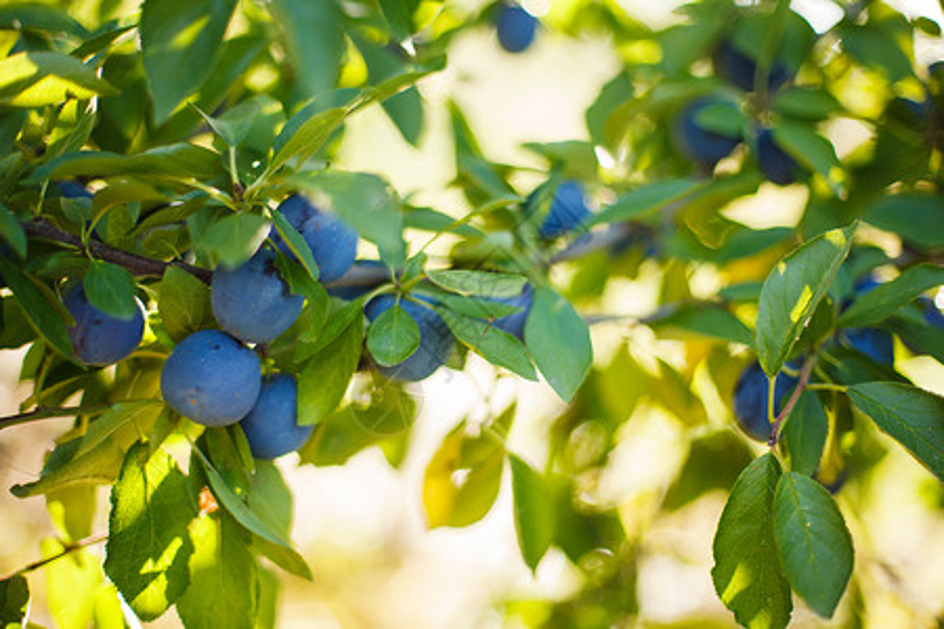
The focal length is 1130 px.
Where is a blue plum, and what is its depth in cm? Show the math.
Position in the image: (212, 378)
Edge pixels: (162, 370), (259, 388)
Size in the image = sqrt((259 - 162)^2 + (388 - 370)^2) = 99 px
Physical size ≈ 2.8 cm
Distance from the camera = focal length * physical size / size in the image = 1130 * 2.8 / 99 = 32.0 cm
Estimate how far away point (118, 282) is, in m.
0.302
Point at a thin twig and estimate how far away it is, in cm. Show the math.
Position in the image: (114, 252)
Edge pixels: (24, 227), (210, 279)
Size in the image = sqrt((210 - 24)^2 + (279 - 227)^2) = 193 px
Physical size ≈ 5.5 cm
Distance from the camera = focal length * physical size / size in the image = 1130 * 5.5 / 193 = 32.2 cm
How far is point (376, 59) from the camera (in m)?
0.414
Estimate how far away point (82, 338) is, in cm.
32.8
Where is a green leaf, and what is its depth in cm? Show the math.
Position in the image: (149, 533)
Edge pixels: (145, 445), (147, 619)
Size in the image = sqrt((147 - 145)^2 + (619 - 445)^2) = 174 px
Physical size ≈ 5.0 cm
Distance from the camera = focal length * physical size / size in the image = 1130 * 5.0 / 174 = 32.5 cm
